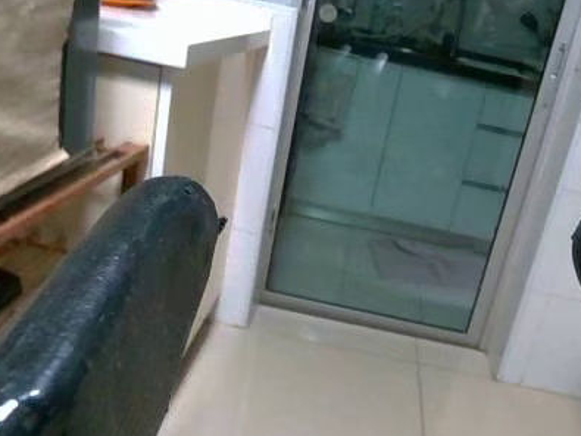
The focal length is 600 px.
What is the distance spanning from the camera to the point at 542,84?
1191mm

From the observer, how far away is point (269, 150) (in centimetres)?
132.4

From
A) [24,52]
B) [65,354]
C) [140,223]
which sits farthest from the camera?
[24,52]

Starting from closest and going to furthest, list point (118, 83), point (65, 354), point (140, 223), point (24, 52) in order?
point (65, 354) → point (140, 223) → point (24, 52) → point (118, 83)

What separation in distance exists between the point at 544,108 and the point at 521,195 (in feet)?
0.65

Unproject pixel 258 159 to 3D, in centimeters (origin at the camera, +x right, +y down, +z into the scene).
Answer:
(-7.0, -12.7, 133.0)

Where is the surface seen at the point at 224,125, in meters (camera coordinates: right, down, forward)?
(-0.125, -0.174, 1.151)

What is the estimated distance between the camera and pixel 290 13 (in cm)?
121.5

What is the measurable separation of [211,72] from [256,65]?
224 mm

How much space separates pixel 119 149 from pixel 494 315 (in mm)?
933

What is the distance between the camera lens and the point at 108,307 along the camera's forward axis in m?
0.07

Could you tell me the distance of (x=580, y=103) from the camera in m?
1.10

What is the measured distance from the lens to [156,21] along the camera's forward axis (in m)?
0.96

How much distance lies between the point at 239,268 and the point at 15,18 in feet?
2.93

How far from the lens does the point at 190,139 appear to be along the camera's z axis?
1.02m

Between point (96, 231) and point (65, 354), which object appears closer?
point (65, 354)

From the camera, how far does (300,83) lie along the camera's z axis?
1327 millimetres

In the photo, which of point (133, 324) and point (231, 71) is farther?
point (231, 71)

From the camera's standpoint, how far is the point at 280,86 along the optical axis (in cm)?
127.6

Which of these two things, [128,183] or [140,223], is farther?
[128,183]

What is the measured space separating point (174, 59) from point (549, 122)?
2.571 ft

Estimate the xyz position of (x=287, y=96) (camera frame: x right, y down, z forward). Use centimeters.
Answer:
(-0.7, -26.6, 131.6)

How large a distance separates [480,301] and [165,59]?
938 mm
